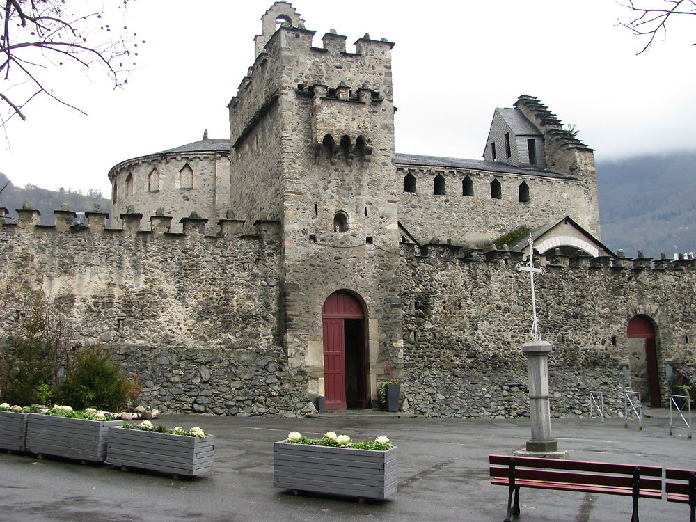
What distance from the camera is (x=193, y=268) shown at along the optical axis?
2025cm

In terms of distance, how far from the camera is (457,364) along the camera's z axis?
23281 millimetres

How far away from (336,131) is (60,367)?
10.2 metres

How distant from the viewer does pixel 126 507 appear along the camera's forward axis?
861cm

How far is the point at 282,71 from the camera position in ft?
70.0

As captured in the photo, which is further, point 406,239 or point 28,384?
point 406,239

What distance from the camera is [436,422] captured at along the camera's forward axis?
794 inches

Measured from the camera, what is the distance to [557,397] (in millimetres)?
24812

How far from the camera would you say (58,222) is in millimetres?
18984

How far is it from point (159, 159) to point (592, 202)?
908 inches

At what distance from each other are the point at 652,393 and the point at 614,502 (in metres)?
21.0

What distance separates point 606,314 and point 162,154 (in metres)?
21.5

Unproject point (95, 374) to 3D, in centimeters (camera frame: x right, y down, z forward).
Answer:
(-521, 235, 1438)

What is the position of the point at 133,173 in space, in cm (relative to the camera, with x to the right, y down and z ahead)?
(-1064, -434, 3459)

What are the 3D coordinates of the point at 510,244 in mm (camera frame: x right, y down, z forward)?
(7699, -775, 32969)

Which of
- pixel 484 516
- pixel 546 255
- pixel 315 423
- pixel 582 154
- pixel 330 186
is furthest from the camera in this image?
pixel 582 154

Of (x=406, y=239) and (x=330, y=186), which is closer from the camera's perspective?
(x=330, y=186)

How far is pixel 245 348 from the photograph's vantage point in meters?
20.2

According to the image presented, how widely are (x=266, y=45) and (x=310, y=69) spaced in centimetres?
203

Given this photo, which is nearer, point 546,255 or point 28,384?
point 28,384

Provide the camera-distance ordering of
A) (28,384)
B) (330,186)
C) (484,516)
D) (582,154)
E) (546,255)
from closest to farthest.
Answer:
1. (484,516)
2. (28,384)
3. (330,186)
4. (546,255)
5. (582,154)

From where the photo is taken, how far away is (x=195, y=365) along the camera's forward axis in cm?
1953

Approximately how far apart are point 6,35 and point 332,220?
1448 centimetres
